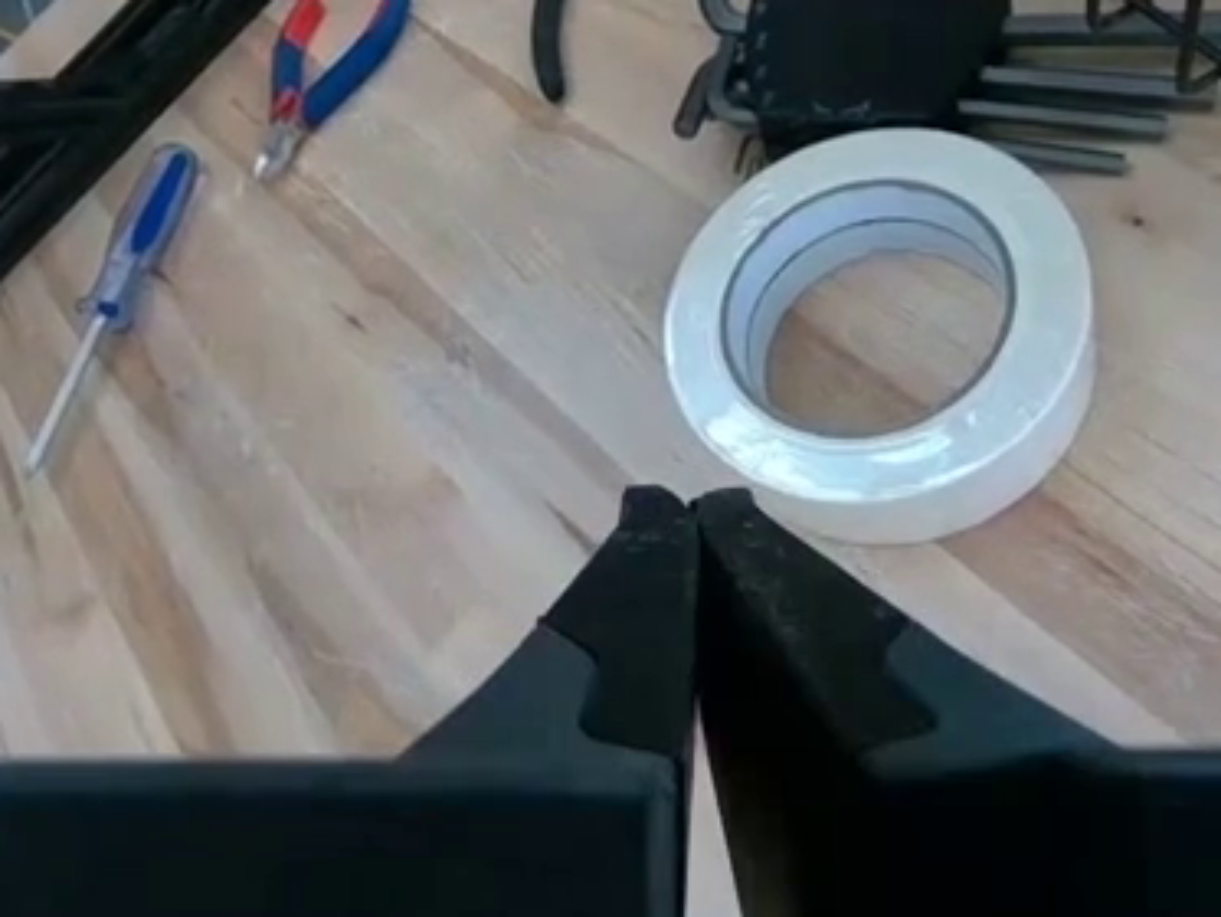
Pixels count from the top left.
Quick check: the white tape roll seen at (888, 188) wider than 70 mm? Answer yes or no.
yes
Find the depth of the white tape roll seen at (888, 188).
30.8 cm
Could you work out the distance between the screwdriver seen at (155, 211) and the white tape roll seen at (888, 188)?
34.5 cm
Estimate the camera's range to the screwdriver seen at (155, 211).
49.4 cm
